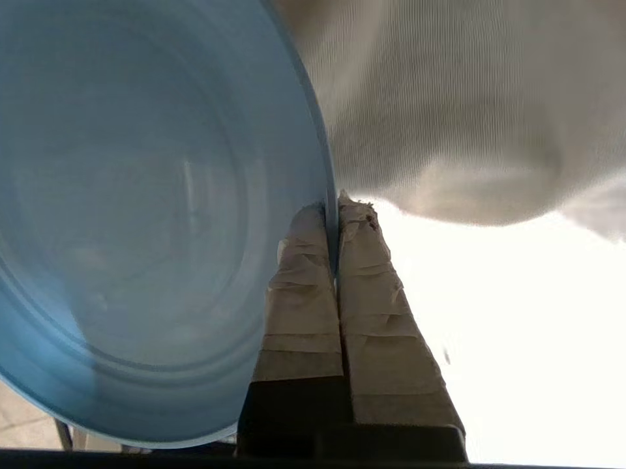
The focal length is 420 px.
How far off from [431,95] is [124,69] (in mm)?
115

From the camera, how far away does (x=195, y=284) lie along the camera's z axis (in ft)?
0.595

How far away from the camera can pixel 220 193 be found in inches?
6.54

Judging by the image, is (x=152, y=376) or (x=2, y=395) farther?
(x=2, y=395)

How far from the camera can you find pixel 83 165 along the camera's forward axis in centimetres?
17.6

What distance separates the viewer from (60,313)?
0.195 m

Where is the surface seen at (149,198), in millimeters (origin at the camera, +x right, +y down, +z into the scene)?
(-70, -15, 176)

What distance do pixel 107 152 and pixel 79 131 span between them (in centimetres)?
1.4

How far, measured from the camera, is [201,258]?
0.582 ft

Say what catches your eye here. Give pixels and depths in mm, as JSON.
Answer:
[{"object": "plate", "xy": [92, 215], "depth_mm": 184}]

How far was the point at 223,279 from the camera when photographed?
0.176m

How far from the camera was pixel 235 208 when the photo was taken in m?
0.165

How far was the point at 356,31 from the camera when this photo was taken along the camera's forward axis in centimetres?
14.0

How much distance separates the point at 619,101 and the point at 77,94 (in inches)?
7.55

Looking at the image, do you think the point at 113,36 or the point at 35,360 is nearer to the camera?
the point at 113,36

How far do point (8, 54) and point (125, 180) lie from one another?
2.53 inches

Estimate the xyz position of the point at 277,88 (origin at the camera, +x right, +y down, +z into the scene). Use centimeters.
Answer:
(-1.2, -4.7, 13.5)

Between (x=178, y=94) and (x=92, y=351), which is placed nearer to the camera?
(x=178, y=94)
